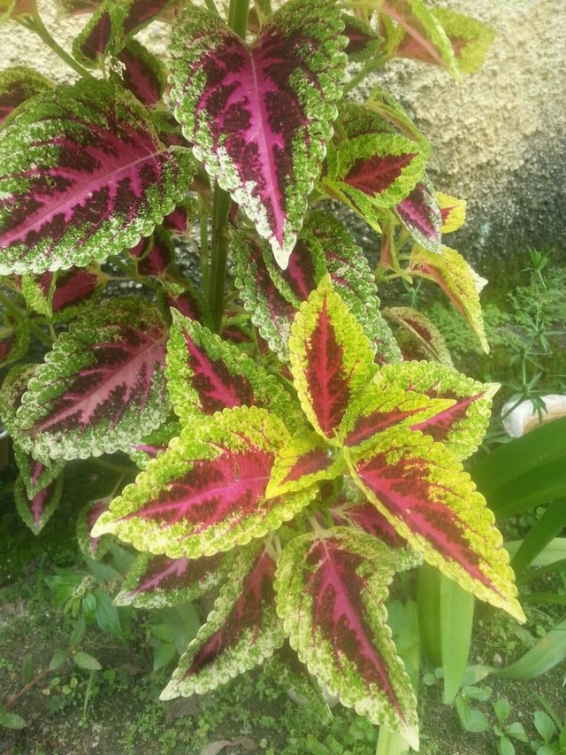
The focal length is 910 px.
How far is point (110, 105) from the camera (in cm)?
39.4
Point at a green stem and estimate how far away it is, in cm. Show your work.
Location: (217, 254)
Edges: (216, 330), (219, 187)
Apparent size = sqrt((219 - 216)^2 + (330 - 187)^2) = 143 px
Actual size ≈ 7.3 cm
Distance = focal length * actual size / apparent size = 910 * 7.3 / 143 = 46.5 cm
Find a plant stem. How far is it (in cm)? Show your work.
Location: (203, 242)
Edges: (201, 194), (206, 296)
Apparent size = sqrt((206 - 201)^2 + (296 - 194)^2) = 102 px
Actual size ≈ 5.6 cm
Distance = focal length * actual size / apparent size = 910 * 5.6 / 102 = 50.0 cm
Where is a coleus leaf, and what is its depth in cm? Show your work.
Location: (206, 489)
Edges: (95, 534), (287, 440)
Apparent size = sqrt((287 - 95)^2 + (534 - 440)^2) = 214 px
Actual size ≈ 8.5 cm
Distance = focal length * actual size / apparent size = 910 * 8.5 / 214 = 36.1 cm
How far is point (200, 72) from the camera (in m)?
0.360
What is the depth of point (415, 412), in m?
0.378
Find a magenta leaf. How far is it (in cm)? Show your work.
Location: (348, 622)
Edges: (312, 534), (416, 746)
Apparent size = sqrt((416 - 312)^2 + (746 - 534)^2) = 236 px
Actual size ≈ 9.9 cm
Distance = focal length * actual size / apparent size = 910 * 9.9 / 236 = 38.2 cm
